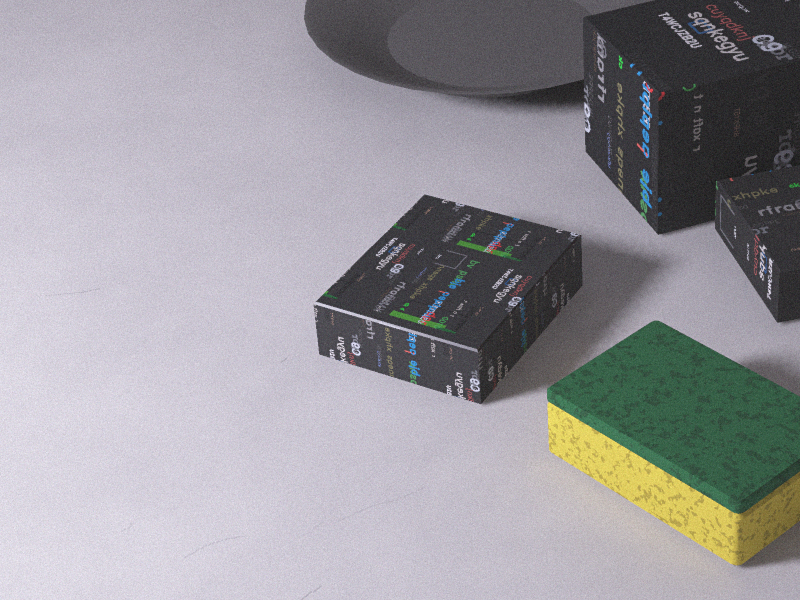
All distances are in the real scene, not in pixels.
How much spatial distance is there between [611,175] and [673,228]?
4.9 cm

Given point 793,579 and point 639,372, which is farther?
point 639,372

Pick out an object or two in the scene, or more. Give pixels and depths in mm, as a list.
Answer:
- box (450,297): 834 mm

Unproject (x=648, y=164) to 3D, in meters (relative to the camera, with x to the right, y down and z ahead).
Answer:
(0.108, -0.059, 0.896)

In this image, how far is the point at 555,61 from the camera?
1033 millimetres

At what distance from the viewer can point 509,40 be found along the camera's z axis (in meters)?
1.054

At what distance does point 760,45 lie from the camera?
89.3cm

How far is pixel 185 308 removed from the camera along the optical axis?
88.8 cm

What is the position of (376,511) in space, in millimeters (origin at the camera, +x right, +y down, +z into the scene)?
(-9, 79, 772)

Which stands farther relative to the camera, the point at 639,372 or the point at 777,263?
the point at 777,263

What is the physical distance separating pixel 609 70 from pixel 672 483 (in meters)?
0.241

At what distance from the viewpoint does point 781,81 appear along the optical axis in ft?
2.901

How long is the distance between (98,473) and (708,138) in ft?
0.978

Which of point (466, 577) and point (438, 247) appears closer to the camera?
point (466, 577)

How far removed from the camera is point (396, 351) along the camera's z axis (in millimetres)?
828

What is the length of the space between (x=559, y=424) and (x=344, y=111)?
29.1 cm

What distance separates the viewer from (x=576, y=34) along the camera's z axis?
3.458 feet

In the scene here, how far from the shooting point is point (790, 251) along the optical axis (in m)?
0.844
